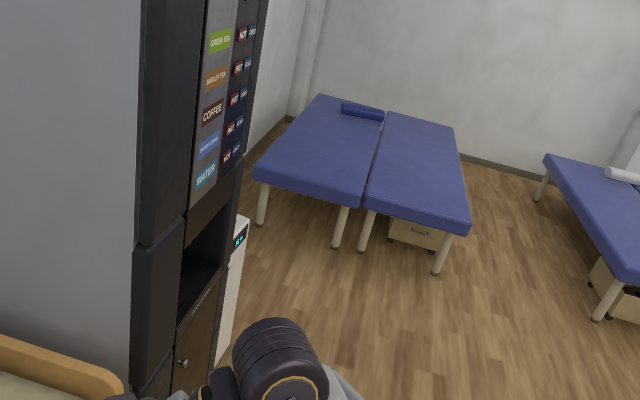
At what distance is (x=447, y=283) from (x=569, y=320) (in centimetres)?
73.4

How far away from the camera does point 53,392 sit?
0.81m

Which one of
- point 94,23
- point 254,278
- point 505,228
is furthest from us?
point 505,228

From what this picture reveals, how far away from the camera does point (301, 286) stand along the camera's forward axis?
2487 millimetres

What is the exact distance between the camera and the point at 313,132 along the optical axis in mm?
3304

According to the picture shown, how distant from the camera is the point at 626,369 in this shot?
2.46m

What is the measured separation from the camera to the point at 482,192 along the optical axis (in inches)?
165.29

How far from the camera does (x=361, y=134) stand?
3.49m

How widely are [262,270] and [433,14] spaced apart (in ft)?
10.12

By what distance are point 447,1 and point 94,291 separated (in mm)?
4259

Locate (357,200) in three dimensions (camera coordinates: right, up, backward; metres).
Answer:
(0.210, -0.003, -2.602)

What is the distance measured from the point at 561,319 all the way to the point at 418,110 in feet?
8.52

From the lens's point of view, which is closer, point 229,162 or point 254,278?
point 229,162

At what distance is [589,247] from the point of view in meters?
3.67

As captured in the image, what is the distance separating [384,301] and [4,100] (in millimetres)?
2130

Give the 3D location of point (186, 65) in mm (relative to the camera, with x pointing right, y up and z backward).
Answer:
(-200, 201, -695)

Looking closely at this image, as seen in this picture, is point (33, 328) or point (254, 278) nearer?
point (33, 328)

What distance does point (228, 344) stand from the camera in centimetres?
200.5

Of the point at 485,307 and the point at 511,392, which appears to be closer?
the point at 511,392

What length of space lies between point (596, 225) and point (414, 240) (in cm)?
114.6

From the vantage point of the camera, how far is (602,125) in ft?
14.56

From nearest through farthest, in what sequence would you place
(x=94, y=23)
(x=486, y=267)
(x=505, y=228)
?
1. (x=94, y=23)
2. (x=486, y=267)
3. (x=505, y=228)

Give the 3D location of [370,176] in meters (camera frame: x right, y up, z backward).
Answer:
(0.310, 0.144, -2.849)
